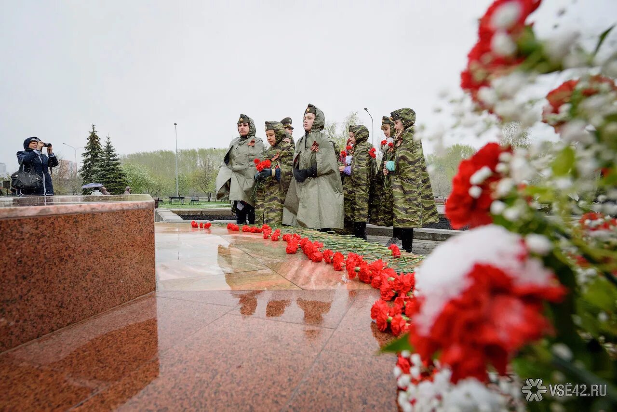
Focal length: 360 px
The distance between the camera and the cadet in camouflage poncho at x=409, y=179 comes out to 3.67 meters.
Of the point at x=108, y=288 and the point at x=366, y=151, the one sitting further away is the point at x=366, y=151.
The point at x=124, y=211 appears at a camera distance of 1.77 meters.
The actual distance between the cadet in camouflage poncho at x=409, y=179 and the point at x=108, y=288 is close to 2.86 meters.
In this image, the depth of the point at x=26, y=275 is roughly 1.46 meters.
